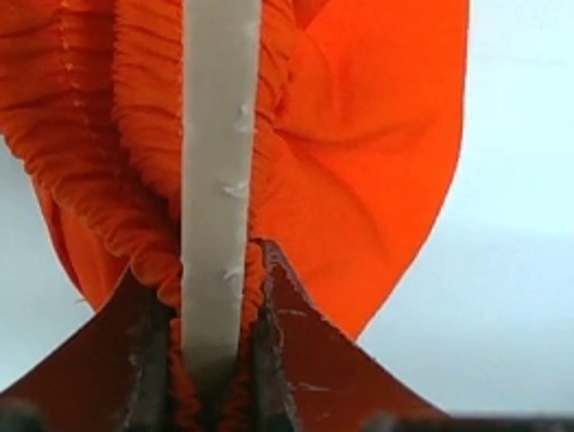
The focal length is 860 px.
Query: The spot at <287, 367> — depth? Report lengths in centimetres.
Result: Estimated at 9.1 cm.
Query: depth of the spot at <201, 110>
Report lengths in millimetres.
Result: It's roughly 87 mm from the lens.
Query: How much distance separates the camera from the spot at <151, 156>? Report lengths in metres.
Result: Maybe 0.124 m.
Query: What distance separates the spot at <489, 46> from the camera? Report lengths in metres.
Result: Close to 0.290 m.
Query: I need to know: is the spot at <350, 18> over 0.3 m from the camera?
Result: No.
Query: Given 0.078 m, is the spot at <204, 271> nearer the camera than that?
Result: No.
